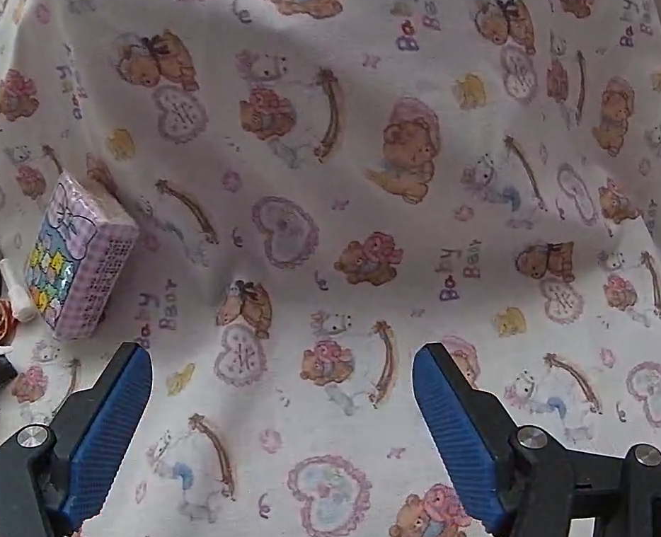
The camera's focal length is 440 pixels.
> Does pixel (340,236) appear deeper in the image than the cloth at (355,41)? Return JSON.
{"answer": true}
> Does pixel (311,514) appear deeper in the image than pixel (15,228)? Return JSON.
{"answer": false}
> Does pixel (103,66) appear deeper in the image than pixel (62,204)? Return JSON.
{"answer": false}
> How far into the scene is pixel (369,252), counting from the camera? [cm] A rough figure will do. Return JSON.
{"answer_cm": 21}
> Estimate the distance from the camera to pixel (279,272). [cm] A rough figure will do. Return JSON.
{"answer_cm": 21}
> Distance between the cloth at (355,41) and pixel (62,204) please
[cm] A rough figure will do. Return JSON.
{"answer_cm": 15}
